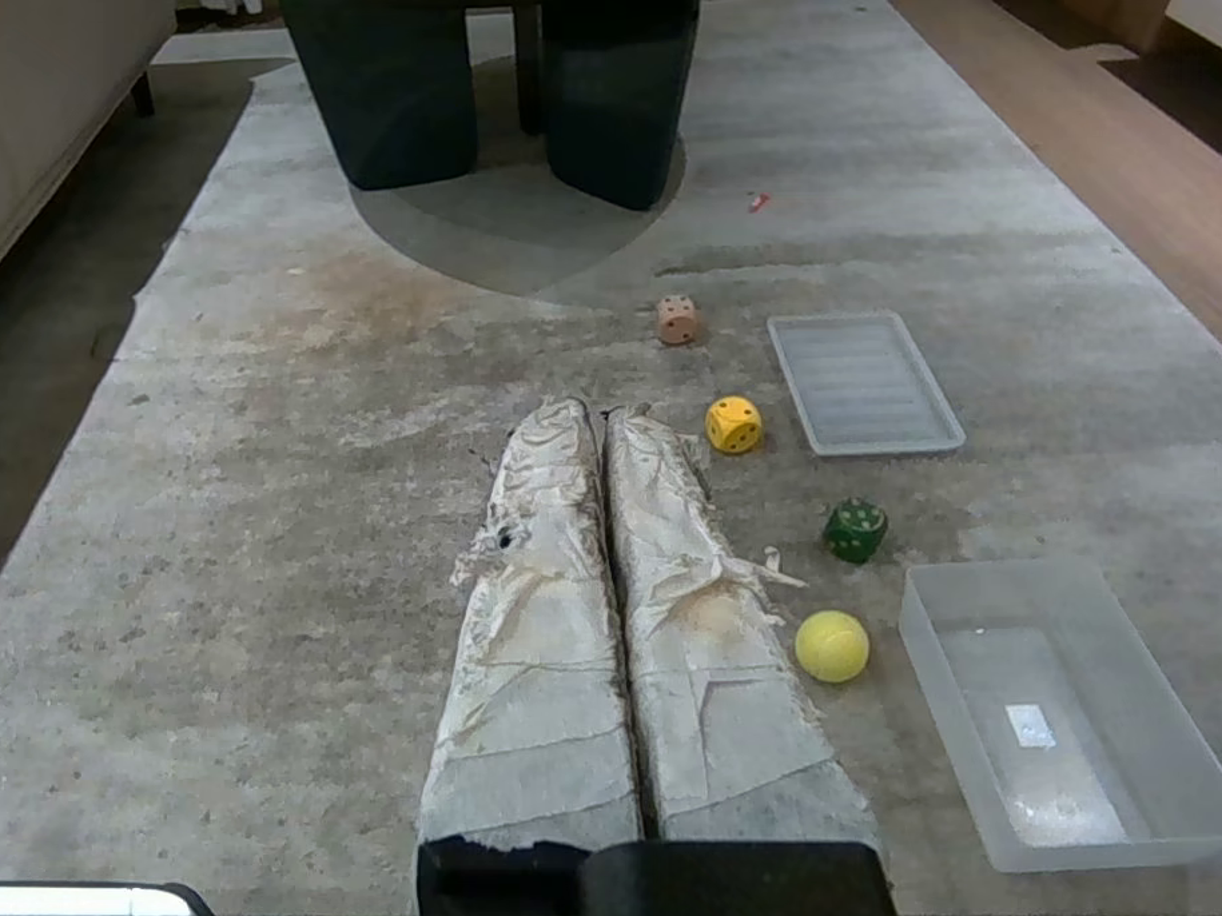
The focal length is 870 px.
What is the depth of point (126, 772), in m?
0.790
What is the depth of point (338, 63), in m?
1.373
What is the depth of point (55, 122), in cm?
132.3
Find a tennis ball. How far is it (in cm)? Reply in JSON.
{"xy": [832, 648], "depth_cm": 77.4}
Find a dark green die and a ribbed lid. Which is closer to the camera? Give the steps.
Dark green die: pixel (854, 530), depth ≈ 87.7 cm
Ribbed lid: pixel (864, 383), depth ≈ 109.6 cm
Comparison: 87.7 < 109.6
Closer to the camera: dark green die
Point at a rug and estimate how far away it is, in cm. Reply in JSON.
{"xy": [331, 466], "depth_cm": 106.3}
